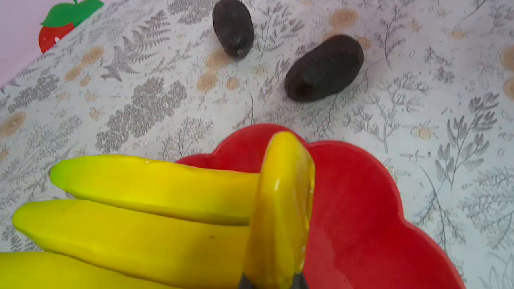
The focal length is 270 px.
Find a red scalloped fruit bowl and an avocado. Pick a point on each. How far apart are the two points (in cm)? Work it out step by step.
Red scalloped fruit bowl: at (386, 282), depth ≈ 19.3 cm
Avocado: at (326, 69), depth ≈ 29.9 cm
Offset across the image ≈ 16.0 cm
Depth offset = 29.9 - 19.3 = 10.6 cm
Straight-line distance = sqrt(offset across the image^2 + depth offset^2) = sqrt(16.0^2 + 10.6^2) = 19.2 cm
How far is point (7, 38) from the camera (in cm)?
44.9
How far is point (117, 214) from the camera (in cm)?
15.2
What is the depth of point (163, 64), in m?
0.425
